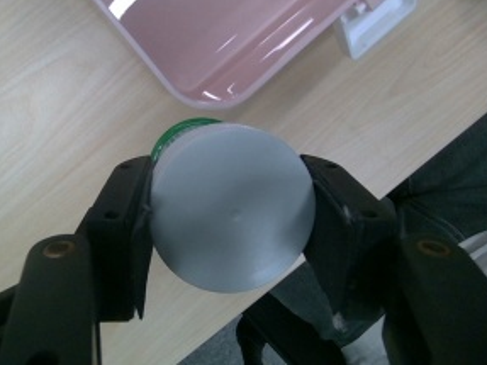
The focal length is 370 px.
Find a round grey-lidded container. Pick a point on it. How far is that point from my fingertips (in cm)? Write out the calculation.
Where the fingertips would meet: pixel (221, 185), depth: about 11.4 cm
Round grey-lidded container: pixel (229, 207), depth: about 8.8 cm
Forward = object depth - fingertip depth = 8.8 - 11.4 = -2.6 cm
Right of the fingertips: about 0.0 cm
Down from the fingertips: about 0.4 cm
Total distance = sqrt(forward^2 + right^2 + down^2) = sqrt((-2.6)^2 + 0.0^2 + 0.4^2) = 2.6 cm
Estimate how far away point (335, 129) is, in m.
0.308
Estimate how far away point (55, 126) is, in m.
0.276
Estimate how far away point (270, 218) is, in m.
0.089
